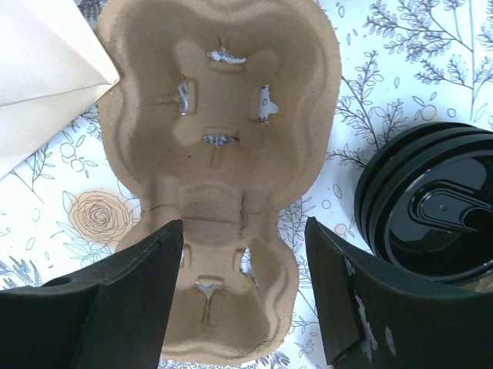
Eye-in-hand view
The gripper must shift which way to line up with the brown cup carrier, left or right? Reply in plain English.
Answer:
left
Quick check: fingertips to the brown cup carrier, along the approach axis, how far? Reply in plain English.
Answer:
0.071 m in the pointing direction.
